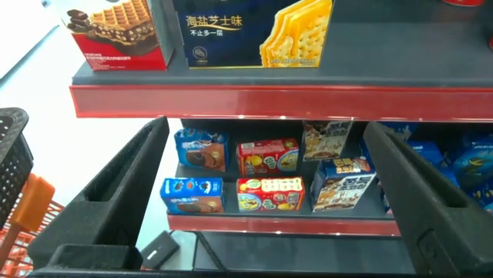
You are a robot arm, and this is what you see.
Of the black basket at pixel (16, 157) and the wafer box at pixel (242, 33), the one sitting further away is the black basket.
At full length, the dark blue cracker box at pixel (190, 194) measures close to 12.5 cm.
The nearer to the camera, of the dark blue cracker box at pixel (190, 194) and the red shelf lip at pixel (209, 101), is the red shelf lip.
